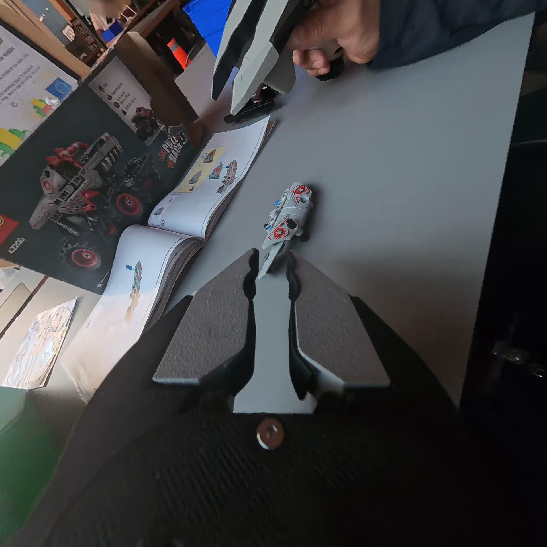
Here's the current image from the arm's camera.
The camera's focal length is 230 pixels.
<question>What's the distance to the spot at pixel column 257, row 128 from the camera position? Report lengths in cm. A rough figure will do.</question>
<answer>Roughly 31 centimeters.</answer>
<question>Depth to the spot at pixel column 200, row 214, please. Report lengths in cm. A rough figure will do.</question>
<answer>Roughly 27 centimeters.</answer>
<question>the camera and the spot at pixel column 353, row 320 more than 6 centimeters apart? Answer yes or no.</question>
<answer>Yes.</answer>
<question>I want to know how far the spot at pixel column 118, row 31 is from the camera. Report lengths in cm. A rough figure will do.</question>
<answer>Roughly 321 centimeters.</answer>
